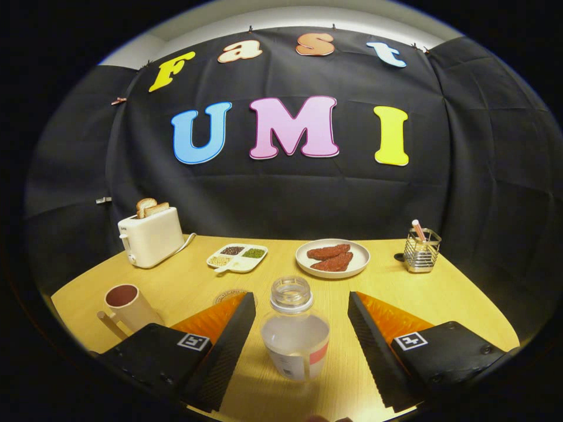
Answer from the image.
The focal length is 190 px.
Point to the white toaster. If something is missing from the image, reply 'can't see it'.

(151, 236)

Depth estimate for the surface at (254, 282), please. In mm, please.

about 379 millimetres

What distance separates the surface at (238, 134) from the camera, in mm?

about 708 millimetres

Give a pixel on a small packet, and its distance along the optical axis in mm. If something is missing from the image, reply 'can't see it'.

can't see it

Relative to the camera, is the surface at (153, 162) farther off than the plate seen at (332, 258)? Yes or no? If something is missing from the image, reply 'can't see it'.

yes

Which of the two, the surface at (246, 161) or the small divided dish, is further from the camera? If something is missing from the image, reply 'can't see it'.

the surface at (246, 161)

